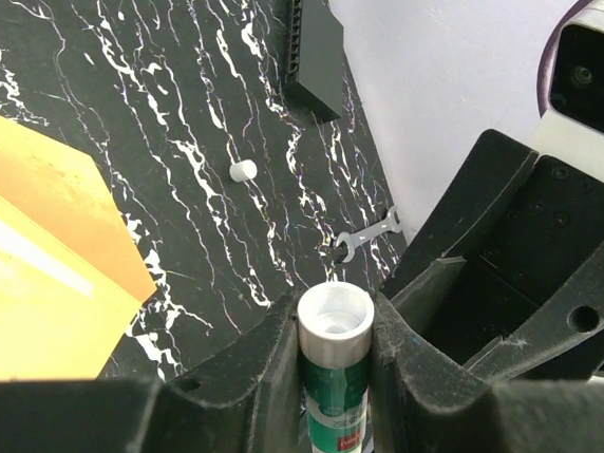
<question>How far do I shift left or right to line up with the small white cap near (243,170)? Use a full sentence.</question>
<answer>Relative to the jaws, the side-to-side position of the small white cap near (243,170) is 10.1cm to the left.</answer>
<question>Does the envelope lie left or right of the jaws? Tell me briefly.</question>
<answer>The envelope is positioned to the gripper's left.</answer>
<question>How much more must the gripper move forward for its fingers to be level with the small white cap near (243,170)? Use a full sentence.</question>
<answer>The small white cap near (243,170) lies ahead of the gripper tips, along the gripper axis, by 28.0cm.</answer>
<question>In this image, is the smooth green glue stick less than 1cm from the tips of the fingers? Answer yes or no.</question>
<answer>no</answer>
